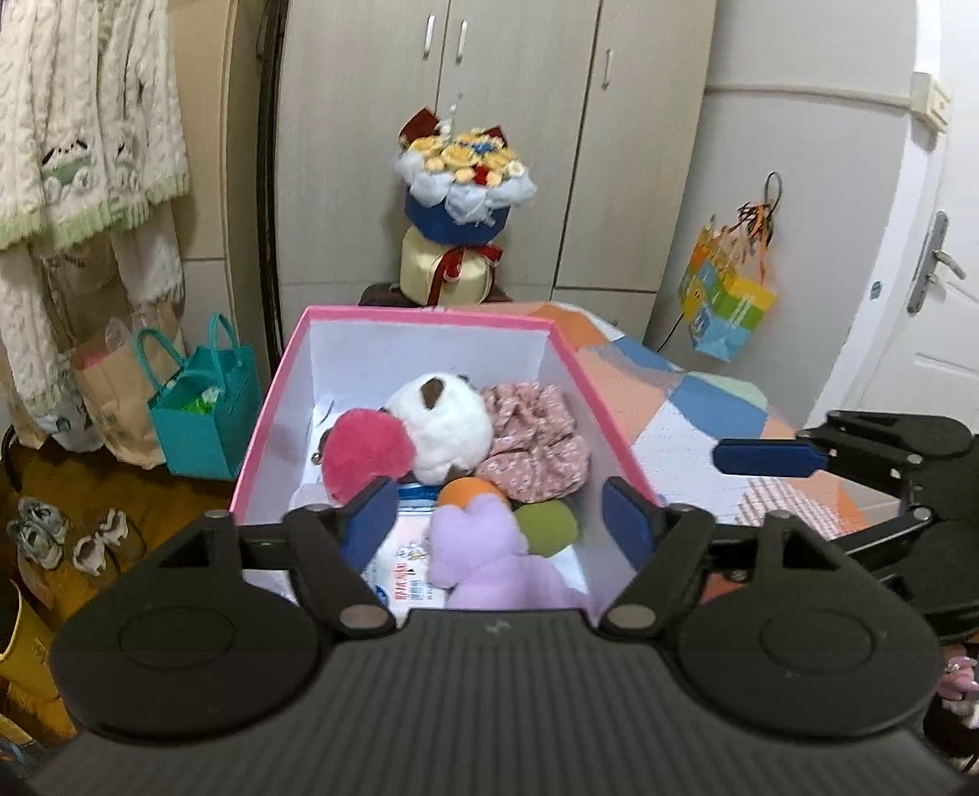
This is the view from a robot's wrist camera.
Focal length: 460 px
**For the orange ball seen at (472,490) to reach the location of the white panda plush seen at (444,423), what distances along the camera's left/right, up/down and forward/back are needed? In centimeters, please.**
left: 1.7 cm, up: 4.3 cm, forward: 0.2 cm

**Is the 9 cm opening of the gripper too small for the floral pink scrunchie?**
no

**Taking the bouquet as the reference, is the lilac plush seen at (484,551) farther or closer from the camera's point of view?**
closer

**Picture-wise, does getting the pink box seen at (429,316) to the magenta pompom require moving it down or up?**
down

**Down or up: in the picture, where is the pink box seen at (429,316) compared with the bouquet?**
down

**Find the magenta pompom in the image. Is the floral pink scrunchie to the right or left of it?**
right

**To land on the lilac plush seen at (484,551), should the bouquet move up or down on screen?**
down

